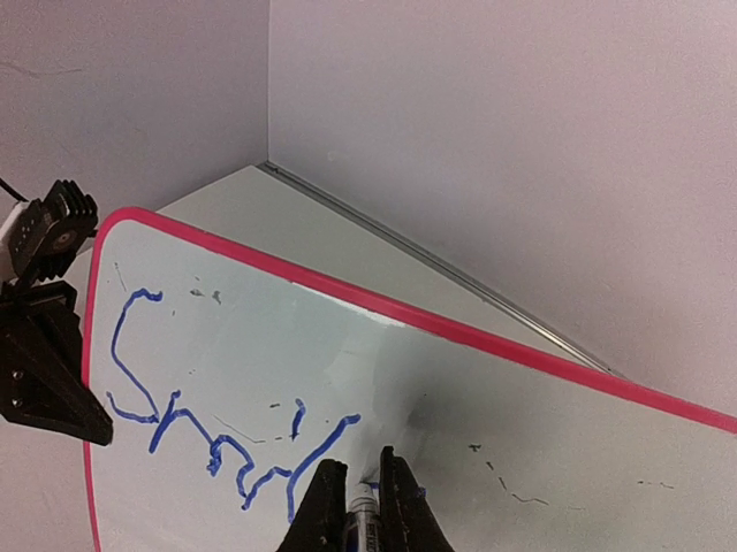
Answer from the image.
The distance from the camera to the blue strokes at pixel column 173, row 414 is 158 mm.
From the lens, the spot at column 460, row 464 is about 129 mm away.
From the look of it, the spot at column 50, row 170 is 407 mm from the camera.
